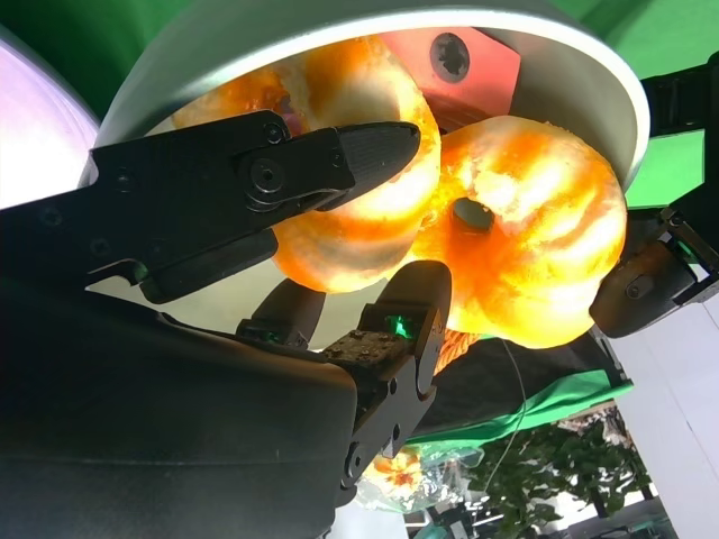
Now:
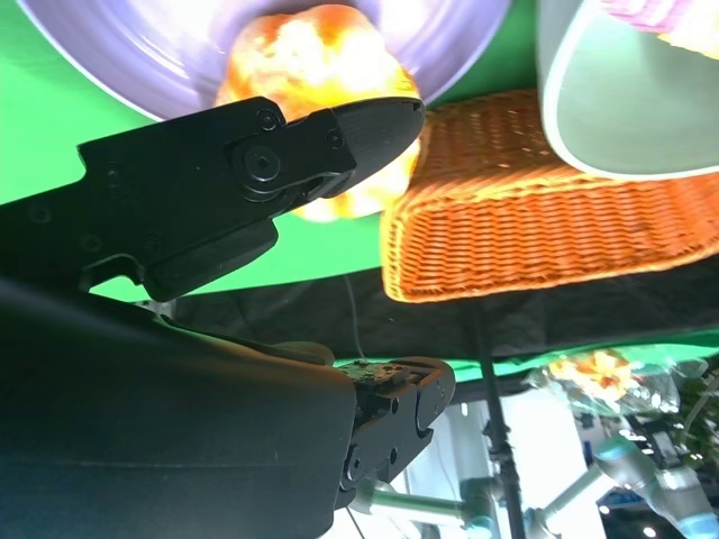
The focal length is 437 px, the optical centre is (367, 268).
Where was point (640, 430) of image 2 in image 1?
[439, 522]
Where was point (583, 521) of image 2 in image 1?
out of view
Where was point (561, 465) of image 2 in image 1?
out of view
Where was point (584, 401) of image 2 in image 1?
[382, 500]
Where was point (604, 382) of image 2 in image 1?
[400, 479]
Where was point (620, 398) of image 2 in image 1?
[413, 494]
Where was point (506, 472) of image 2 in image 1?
out of view
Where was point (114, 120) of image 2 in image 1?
out of view
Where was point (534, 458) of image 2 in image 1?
out of view
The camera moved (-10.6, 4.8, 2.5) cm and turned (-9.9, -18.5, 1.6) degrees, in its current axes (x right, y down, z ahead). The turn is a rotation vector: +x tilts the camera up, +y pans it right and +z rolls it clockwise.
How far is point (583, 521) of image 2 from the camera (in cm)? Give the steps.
Match in image 1: out of view, so can't triangulate
Depth ≈ 165.2 cm
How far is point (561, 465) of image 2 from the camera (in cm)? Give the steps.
Match in image 1: out of view, so can't triangulate
Depth ≈ 177.1 cm
